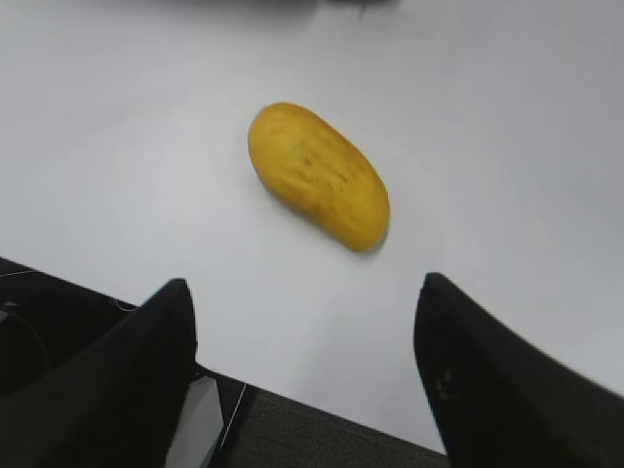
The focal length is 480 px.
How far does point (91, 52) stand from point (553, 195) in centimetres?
35.1

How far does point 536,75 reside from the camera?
363 millimetres

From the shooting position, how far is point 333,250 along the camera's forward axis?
1.121ft

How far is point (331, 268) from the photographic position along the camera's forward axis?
340mm

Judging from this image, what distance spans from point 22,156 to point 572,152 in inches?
15.58

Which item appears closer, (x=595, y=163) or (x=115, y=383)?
(x=115, y=383)

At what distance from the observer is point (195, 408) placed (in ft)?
2.708

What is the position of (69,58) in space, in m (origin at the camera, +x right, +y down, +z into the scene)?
(-0.174, -0.113, 0.344)

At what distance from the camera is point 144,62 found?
1.136 feet

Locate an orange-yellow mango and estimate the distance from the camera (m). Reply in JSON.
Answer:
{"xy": [319, 175], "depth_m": 0.295}

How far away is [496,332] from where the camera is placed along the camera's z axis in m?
0.090

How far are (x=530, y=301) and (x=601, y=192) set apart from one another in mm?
98

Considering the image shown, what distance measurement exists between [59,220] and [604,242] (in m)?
0.389

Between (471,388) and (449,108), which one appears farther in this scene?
(449,108)

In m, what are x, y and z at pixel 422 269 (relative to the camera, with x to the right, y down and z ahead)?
(0.078, 0.038, 0.344)

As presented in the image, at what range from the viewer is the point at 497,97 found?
36.0cm

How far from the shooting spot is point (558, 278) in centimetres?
35.0

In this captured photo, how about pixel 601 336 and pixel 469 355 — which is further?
pixel 601 336
